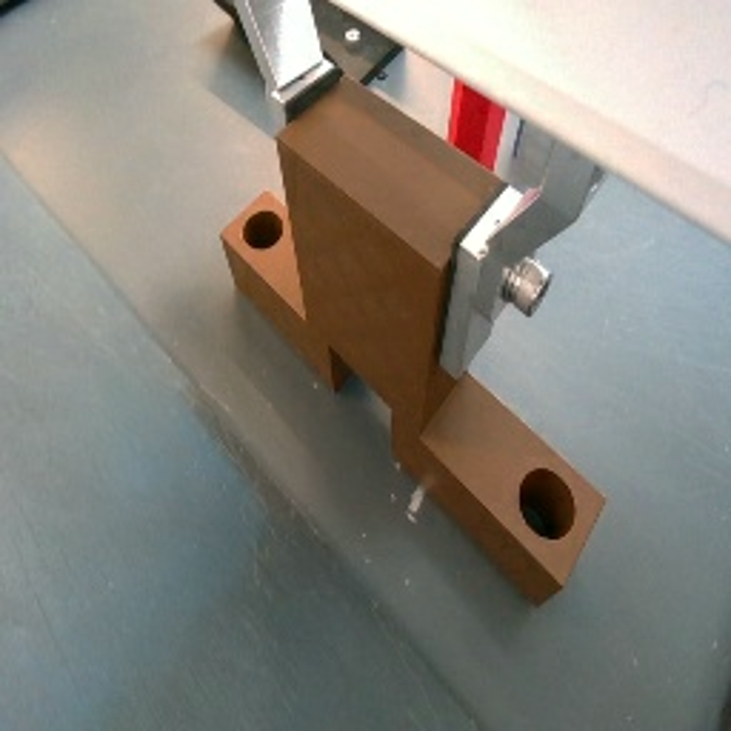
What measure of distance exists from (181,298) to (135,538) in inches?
4.84

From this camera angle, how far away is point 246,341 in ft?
0.729

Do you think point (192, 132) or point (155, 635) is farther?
point (192, 132)

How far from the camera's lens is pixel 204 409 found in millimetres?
196

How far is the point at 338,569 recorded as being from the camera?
170mm

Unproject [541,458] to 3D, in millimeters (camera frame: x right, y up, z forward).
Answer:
(67, -26, 163)

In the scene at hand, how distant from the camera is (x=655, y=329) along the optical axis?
21.7 cm

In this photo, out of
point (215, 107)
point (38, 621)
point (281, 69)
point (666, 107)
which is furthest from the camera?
point (215, 107)

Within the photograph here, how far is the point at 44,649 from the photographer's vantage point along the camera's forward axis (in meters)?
0.103

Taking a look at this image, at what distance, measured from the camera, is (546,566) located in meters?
0.147

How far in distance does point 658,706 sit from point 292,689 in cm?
13.1

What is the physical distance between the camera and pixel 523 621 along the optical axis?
169 millimetres

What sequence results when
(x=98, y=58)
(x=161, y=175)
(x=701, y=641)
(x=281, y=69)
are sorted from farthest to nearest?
(x=98, y=58) → (x=161, y=175) → (x=701, y=641) → (x=281, y=69)

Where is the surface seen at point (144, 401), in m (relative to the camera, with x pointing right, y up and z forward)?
(-0.085, -0.011, 0.178)

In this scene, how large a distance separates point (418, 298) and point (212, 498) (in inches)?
3.64

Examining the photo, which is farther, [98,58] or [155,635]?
[98,58]

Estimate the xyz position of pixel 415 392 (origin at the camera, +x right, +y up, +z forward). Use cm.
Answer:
(1.9, -0.7, 15.0)

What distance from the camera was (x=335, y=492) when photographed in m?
0.191

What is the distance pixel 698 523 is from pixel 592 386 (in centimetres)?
5.7

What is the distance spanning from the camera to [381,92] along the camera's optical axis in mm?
295

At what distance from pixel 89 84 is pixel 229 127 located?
11.3 centimetres

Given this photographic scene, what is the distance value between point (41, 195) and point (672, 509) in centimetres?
35.5

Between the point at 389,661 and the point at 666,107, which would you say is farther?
the point at 389,661
